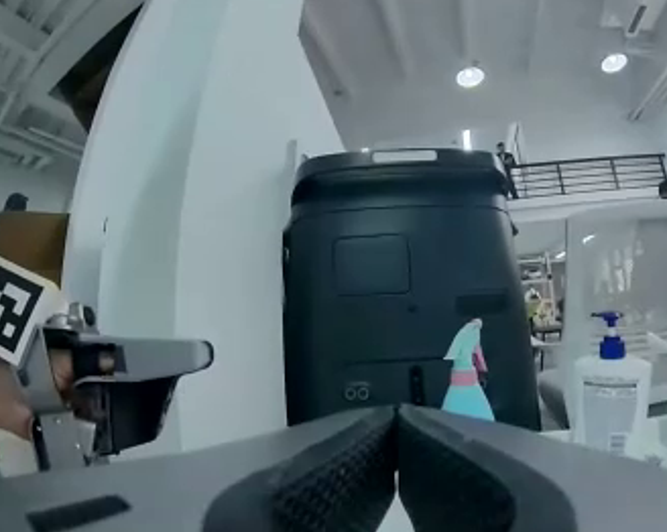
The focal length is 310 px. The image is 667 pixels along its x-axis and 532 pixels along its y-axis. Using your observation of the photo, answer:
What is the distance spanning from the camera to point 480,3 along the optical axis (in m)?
3.524

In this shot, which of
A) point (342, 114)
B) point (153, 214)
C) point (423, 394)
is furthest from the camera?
point (342, 114)

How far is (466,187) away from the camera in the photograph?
1.988 ft

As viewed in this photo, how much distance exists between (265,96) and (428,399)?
676 millimetres

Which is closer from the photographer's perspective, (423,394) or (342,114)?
(423,394)

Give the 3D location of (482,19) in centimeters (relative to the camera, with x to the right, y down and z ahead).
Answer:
(225.7, -410.3, 380.0)

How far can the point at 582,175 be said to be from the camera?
14.725 feet

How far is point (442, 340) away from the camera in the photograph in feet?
1.823

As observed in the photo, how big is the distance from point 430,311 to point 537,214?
582.0 centimetres

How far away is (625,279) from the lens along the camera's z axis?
0.518 meters

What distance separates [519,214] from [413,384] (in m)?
5.840

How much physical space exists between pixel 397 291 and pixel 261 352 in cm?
27.4

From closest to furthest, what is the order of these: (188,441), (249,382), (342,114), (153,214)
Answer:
(188,441) → (153,214) → (249,382) → (342,114)

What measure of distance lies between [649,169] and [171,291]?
23.485ft

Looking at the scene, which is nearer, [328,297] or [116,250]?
[116,250]

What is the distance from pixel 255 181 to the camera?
21.59 inches

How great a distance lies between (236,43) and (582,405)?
2.536 feet

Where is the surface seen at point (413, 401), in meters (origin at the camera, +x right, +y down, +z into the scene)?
(0.146, 0.261, 0.545)

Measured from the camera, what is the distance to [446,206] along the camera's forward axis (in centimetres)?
60.2

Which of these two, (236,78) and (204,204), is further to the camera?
(236,78)

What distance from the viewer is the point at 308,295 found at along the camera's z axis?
0.638 meters

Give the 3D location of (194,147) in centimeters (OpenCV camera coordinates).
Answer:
(-20.2, -16.6, 41.7)

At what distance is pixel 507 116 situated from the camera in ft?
16.373
